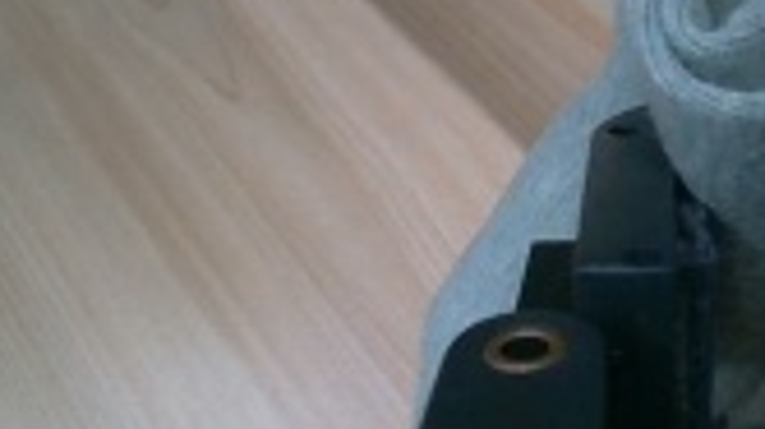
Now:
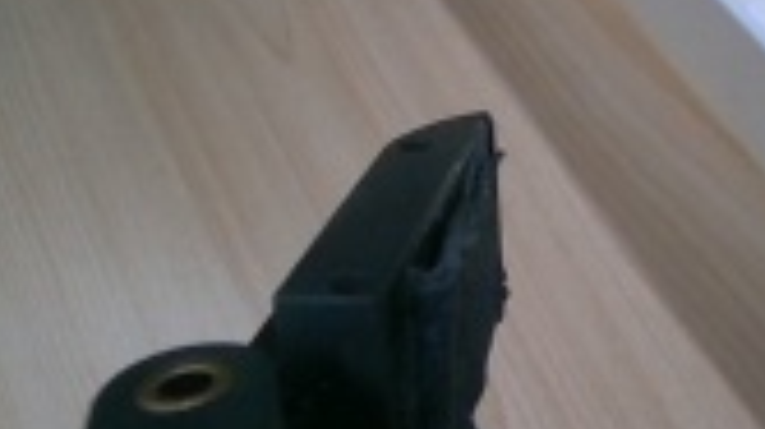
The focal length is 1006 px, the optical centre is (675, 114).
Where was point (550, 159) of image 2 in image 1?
[513, 150]
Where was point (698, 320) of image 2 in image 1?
hidden
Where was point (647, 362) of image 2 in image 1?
hidden
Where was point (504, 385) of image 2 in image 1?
hidden
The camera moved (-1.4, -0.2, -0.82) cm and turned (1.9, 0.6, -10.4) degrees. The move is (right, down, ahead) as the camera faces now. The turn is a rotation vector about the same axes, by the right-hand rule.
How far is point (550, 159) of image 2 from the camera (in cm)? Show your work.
Same point in image 1: (513, 150)
Lens distortion: small
With the camera's turn undone = (513, 150) rotated by (-1.9, -0.6, 10.4) degrees = (495, 152)
Disparity in x = 495 - 550 = -55 px
Pixels from centre = 495 - 675 = -180 px
Depth = (focal length * move right - pixels from centre * move ahead) / disparity = (1006 * (-1.4) - (-180) * (-0.82)) / (-55) = (-1408.4 - 147.6) / (-55) = -1556 / (-55) = 28.3 cm
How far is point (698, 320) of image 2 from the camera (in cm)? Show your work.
Same point in image 1: hidden, so can't triangulate
Depth: about 25.7 cm
